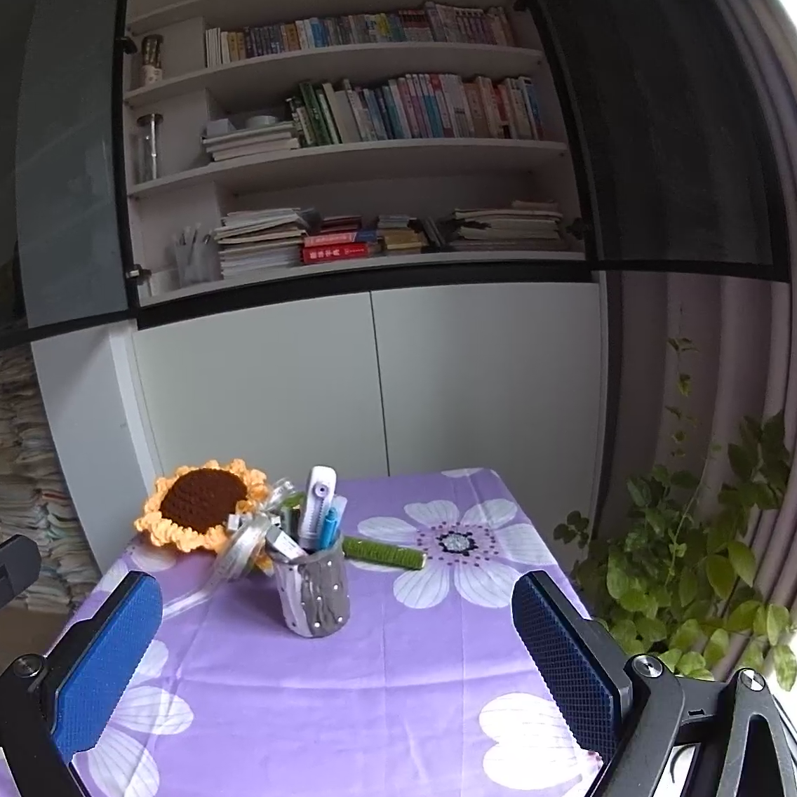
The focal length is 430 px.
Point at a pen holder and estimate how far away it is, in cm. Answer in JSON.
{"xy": [309, 582], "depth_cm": 36.9}
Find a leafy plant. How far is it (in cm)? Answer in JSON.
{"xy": [671, 585], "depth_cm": 50.3}
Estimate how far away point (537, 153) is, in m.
0.746
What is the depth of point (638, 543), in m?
0.521
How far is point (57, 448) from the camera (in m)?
0.866
